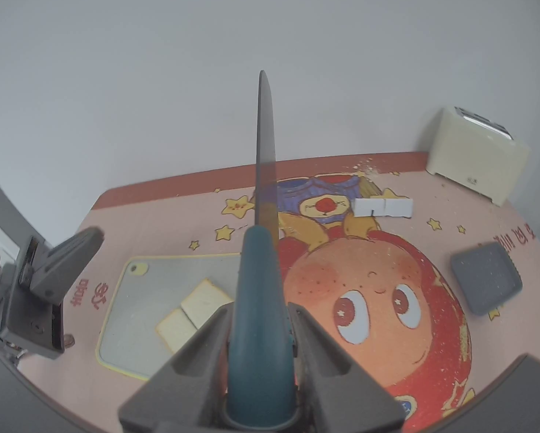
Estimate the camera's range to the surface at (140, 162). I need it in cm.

Roughly 46.5 cm

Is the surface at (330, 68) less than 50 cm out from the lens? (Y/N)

Y

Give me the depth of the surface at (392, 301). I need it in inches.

Roughly 8.9 in

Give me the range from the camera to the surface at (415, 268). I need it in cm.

Roughly 25.2 cm

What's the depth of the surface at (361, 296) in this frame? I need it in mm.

Roughly 240 mm

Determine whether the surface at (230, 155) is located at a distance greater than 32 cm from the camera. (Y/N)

Y

